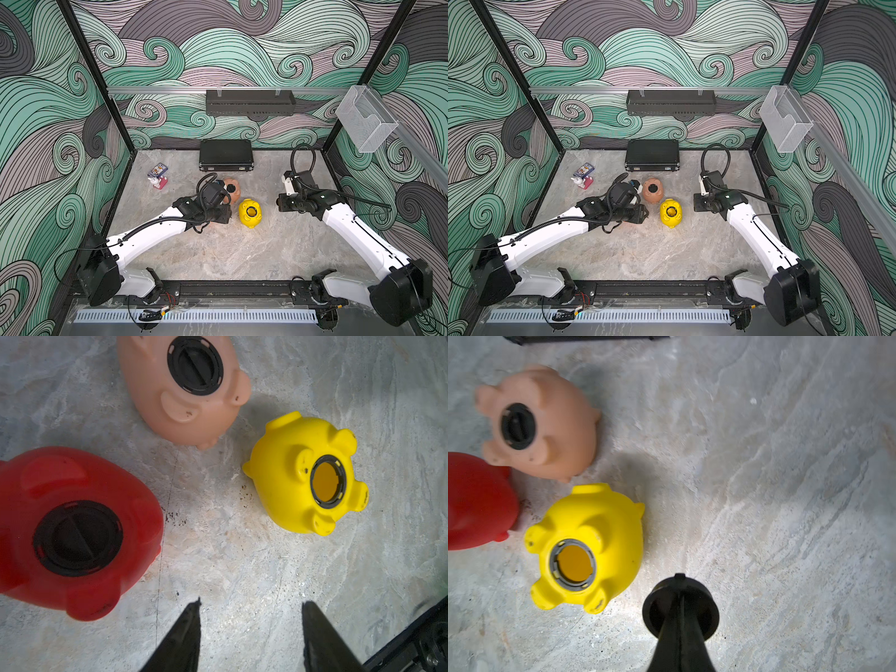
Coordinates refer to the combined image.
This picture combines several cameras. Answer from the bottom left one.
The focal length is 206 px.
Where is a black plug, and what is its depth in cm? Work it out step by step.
Position in the image: (79, 537)
Endpoints: (64, 504), (91, 573)
Apparent size = √((91 − 64)² + (573 − 504)²) = 74 px
Physical size ≈ 4.4 cm
Depth = focal length × physical size ÷ apparent size = 206 × 4.4 ÷ 74 = 12.2 cm
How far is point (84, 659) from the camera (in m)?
0.198
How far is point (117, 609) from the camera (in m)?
0.209
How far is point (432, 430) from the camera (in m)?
0.382
